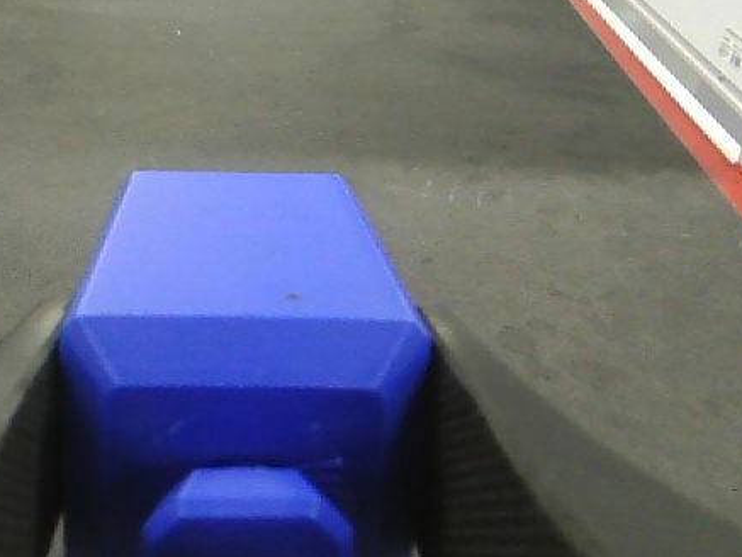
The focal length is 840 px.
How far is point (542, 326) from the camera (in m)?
0.49
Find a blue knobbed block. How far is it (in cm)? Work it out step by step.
Location: (245, 331)
Opposite edges: (67, 381), (420, 381)
Apparent size = 420 − 67 = 353 px
Actual size ≈ 4.3 cm
Distance = focal length × actual size ÷ apparent size = 840 × 4.3 ÷ 353 = 10.2 cm
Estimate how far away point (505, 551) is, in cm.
8.0
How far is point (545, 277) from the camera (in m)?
0.53
